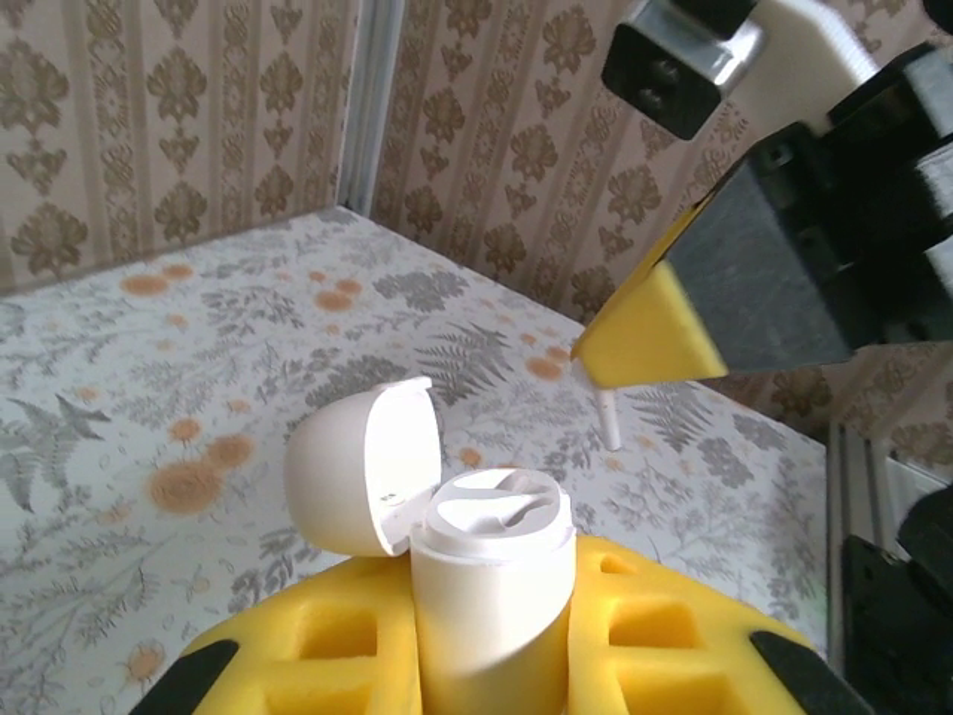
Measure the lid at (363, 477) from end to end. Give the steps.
Actual span ≈ 2.0 cm
Endpoints: (351, 395), (376, 555)
Span in the image = sqrt((376 - 351)^2 + (555 - 395)^2) = 162 px
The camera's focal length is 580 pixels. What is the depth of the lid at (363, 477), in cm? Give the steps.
Depth = focal length * actual span / span in the image = 580 * 2.0 / 162 = 7.2 cm
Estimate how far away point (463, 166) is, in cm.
80.2
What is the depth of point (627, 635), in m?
0.071
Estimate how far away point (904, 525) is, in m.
0.392
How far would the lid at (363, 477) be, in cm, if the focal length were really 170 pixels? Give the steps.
Depth = focal length * actual span / span in the image = 170 * 2.0 / 162 = 2.1 cm
